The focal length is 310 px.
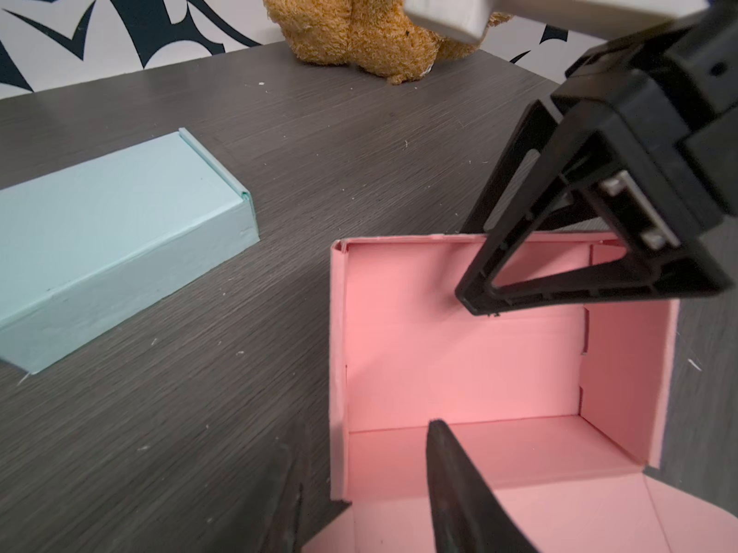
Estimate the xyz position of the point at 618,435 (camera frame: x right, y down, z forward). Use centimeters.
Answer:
(12.3, 7.3, 15.8)

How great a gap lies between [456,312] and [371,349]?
4.7 centimetres

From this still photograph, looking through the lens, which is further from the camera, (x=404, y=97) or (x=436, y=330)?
(x=404, y=97)

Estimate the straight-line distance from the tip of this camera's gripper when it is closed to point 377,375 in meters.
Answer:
0.064

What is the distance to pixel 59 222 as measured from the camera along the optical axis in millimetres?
184

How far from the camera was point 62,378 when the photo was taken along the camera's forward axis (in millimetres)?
175

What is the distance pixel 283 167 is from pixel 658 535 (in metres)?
0.332

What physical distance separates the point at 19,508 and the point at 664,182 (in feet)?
0.907

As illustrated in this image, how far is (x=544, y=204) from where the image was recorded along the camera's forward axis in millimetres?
106

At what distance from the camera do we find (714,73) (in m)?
0.075

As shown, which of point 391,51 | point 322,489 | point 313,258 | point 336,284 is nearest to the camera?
point 336,284

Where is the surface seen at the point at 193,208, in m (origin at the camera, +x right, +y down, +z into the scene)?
(-0.116, -0.043, 0.202)

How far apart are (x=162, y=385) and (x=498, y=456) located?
18.4 cm

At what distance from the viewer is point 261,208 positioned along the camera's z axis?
0.871ft

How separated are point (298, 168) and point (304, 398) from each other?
0.677 ft

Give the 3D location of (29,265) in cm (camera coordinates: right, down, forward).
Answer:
(-18.4, -0.6, 16.6)

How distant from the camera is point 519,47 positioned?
0.550 meters

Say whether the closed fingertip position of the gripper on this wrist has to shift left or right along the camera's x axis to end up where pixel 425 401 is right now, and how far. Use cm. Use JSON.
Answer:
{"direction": "right", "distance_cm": 3.1}

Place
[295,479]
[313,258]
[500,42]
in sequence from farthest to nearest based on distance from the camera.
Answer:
[500,42] > [313,258] > [295,479]

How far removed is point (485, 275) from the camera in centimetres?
13.0

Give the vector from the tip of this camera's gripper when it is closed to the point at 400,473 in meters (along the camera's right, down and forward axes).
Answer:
(0.016, 0.035, 0.047)

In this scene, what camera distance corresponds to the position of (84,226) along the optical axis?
0.602 ft

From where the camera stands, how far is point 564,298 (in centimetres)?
11.9

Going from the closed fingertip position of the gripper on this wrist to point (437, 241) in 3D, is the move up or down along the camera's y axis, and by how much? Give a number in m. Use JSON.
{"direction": "up", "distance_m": 0.063}

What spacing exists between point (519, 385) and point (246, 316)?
17.0cm

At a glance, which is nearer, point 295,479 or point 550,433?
point 295,479

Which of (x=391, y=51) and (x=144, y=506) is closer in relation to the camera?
(x=144, y=506)
